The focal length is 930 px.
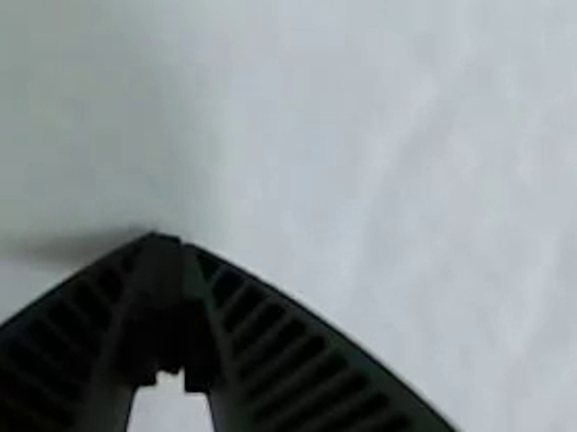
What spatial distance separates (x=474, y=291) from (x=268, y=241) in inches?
1.13

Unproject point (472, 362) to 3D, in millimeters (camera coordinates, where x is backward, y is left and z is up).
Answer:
(-135, -25, -20)

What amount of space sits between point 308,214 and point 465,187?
0.020m

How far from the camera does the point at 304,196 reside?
122 mm

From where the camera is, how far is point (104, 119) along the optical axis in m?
0.115

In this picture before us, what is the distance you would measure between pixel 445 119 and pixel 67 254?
0.172 feet

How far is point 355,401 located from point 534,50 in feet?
0.156

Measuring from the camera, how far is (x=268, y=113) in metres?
0.116

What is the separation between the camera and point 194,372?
0.113 meters

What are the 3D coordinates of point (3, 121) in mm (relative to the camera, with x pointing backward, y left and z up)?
(-115, 36, 12)

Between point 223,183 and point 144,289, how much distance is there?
0.056ft

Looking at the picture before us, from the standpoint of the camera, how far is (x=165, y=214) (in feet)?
0.401

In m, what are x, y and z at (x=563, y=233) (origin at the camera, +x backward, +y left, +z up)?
(-0.126, -0.036, -0.002)

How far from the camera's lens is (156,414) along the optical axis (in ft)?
0.450

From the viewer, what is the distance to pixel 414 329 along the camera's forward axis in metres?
0.132

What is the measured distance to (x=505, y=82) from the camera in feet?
0.379

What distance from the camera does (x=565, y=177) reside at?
0.122m
